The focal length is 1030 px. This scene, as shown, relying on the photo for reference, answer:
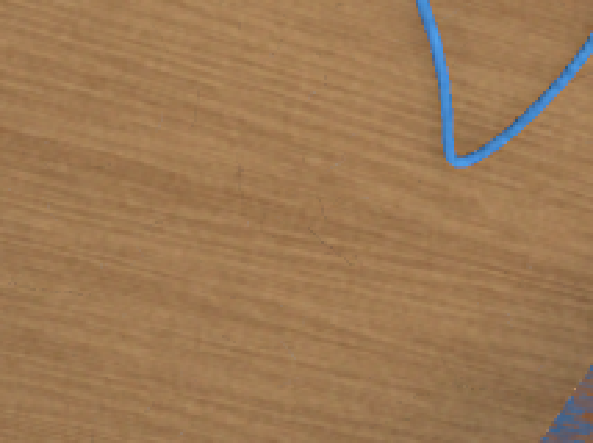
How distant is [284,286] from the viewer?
520 mm

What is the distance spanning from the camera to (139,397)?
57.4cm

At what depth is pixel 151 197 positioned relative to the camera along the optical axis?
19.11 inches

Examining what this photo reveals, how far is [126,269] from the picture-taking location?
20.26 inches

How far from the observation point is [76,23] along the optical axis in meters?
0.43
